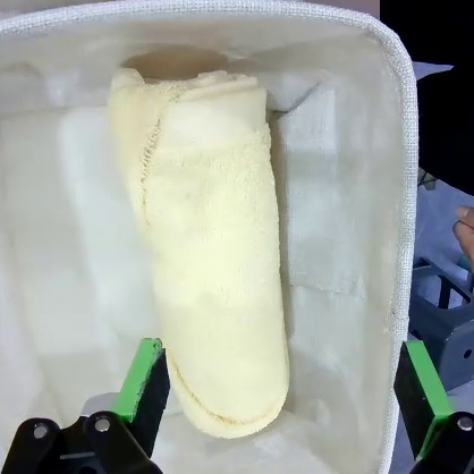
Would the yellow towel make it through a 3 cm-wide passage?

No.

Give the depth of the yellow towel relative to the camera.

17.0 cm.

